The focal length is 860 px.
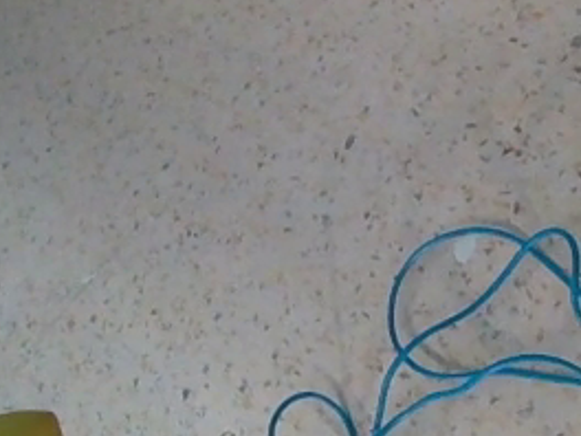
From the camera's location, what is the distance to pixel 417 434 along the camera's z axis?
0.247 metres

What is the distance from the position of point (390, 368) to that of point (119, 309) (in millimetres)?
143

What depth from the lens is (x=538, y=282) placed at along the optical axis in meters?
0.236

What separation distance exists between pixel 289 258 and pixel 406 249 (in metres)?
0.048

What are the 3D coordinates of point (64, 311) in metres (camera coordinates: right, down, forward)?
(-0.094, 0.038, 0.374)

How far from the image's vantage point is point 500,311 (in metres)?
0.242

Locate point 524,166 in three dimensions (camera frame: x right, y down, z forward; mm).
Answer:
(69, -15, 250)

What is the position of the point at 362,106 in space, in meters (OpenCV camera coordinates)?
(0.025, -0.039, 0.300)

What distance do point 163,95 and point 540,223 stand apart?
7.61 inches

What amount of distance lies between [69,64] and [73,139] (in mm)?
49

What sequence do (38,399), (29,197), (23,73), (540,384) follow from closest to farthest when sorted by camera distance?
(540,384), (38,399), (29,197), (23,73)

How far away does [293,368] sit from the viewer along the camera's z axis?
0.284 meters

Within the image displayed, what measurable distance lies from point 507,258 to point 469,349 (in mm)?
28

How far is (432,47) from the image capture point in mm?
286

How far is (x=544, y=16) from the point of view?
0.261 metres

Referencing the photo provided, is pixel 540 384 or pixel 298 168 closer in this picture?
pixel 540 384

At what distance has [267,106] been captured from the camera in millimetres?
332

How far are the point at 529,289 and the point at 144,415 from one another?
154 mm

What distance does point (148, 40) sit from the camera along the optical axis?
399mm

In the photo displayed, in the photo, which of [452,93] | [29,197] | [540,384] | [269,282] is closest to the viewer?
[540,384]

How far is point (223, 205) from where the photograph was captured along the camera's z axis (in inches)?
12.98

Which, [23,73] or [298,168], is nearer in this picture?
[298,168]

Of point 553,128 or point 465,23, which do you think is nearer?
point 553,128
